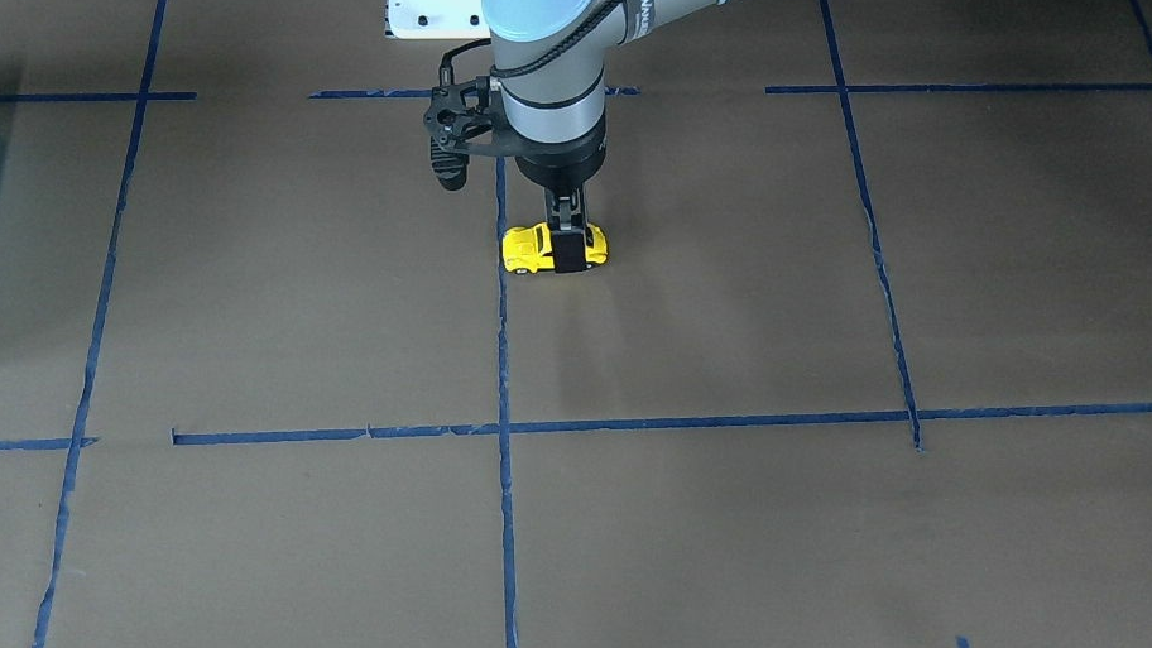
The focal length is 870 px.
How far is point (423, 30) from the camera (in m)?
1.016
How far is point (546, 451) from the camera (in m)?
0.825
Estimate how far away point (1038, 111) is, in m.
1.016
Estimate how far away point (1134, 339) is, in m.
0.906
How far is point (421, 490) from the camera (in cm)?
80.8
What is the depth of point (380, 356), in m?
0.864
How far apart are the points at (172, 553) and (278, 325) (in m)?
0.232
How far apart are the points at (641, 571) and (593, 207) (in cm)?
38.0
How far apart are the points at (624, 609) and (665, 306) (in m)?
0.302
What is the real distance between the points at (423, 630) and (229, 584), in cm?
17.7
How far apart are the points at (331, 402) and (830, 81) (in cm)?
67.0
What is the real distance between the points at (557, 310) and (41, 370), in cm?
50.5
